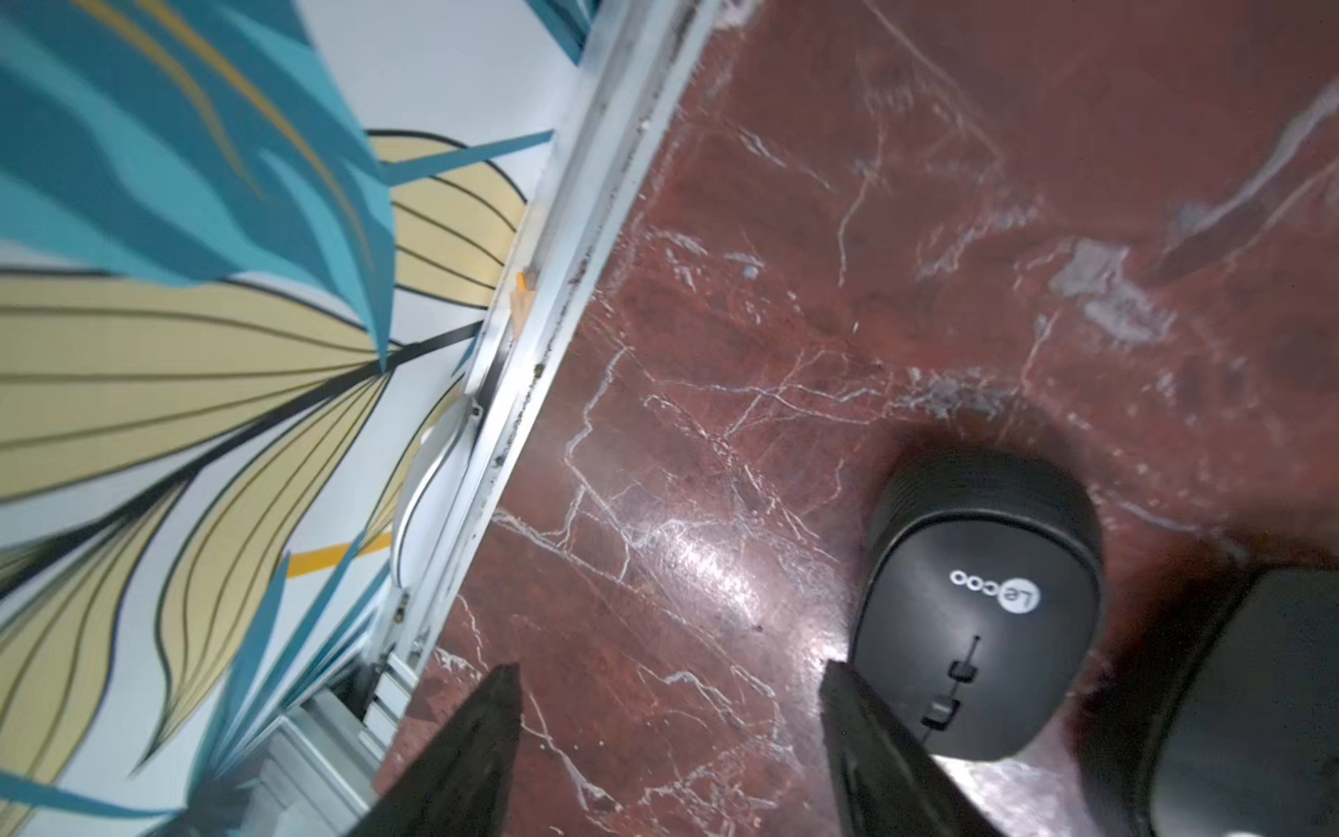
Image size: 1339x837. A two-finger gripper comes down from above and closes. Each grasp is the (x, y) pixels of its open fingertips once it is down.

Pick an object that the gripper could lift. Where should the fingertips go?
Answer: [[823, 555], [1105, 643]]

